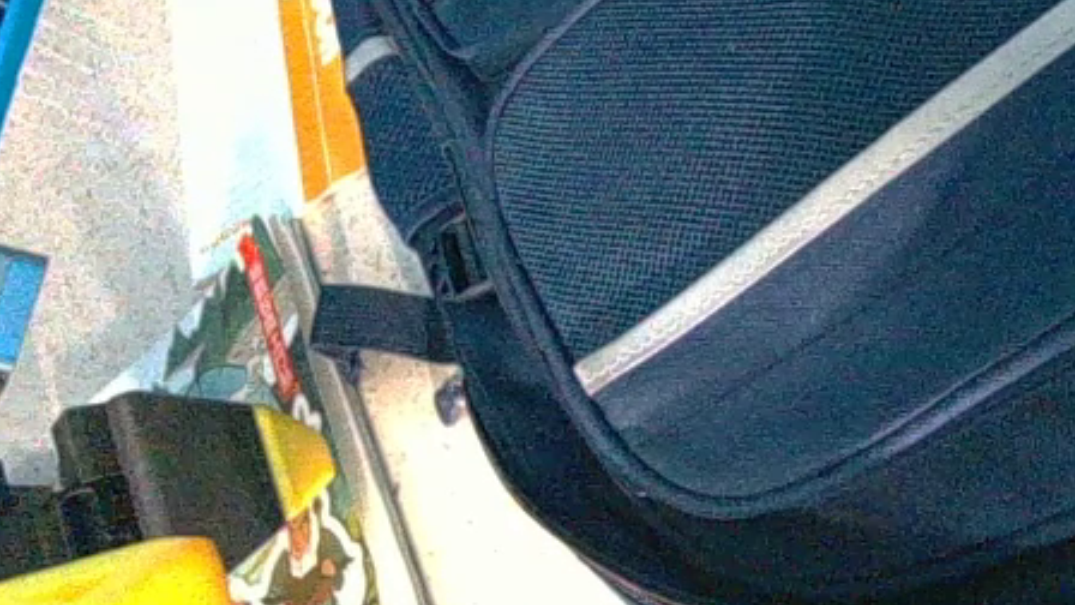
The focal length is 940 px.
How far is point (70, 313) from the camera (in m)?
0.488
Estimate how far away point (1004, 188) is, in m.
0.204
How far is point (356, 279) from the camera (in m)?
0.390
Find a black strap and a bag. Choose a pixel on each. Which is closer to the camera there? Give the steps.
Black strap: pixel (358, 318), depth ≈ 34.9 cm
Bag: pixel (929, 229), depth ≈ 21.1 cm
Depths: 21.1 < 34.9
Closer: bag
